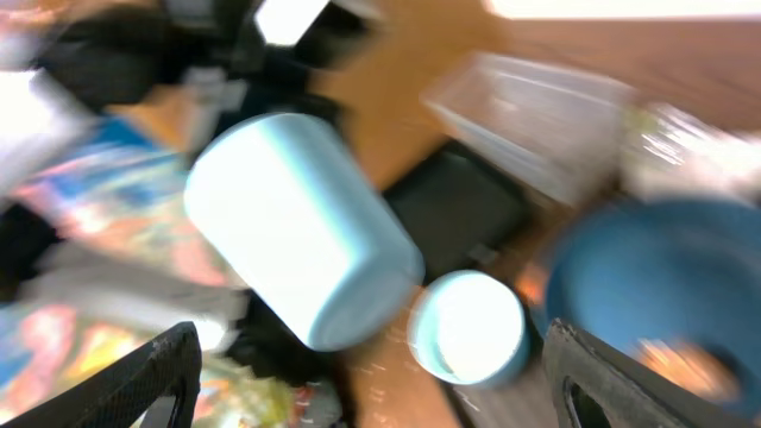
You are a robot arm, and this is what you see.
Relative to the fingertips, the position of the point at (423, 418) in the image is lower.
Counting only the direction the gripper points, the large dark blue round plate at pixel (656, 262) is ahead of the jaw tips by 24.9 centimeters.
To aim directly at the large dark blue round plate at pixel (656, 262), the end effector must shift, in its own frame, down.
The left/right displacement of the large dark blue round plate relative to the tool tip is 27.1 centimeters right.
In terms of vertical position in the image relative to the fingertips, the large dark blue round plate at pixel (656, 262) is further up.
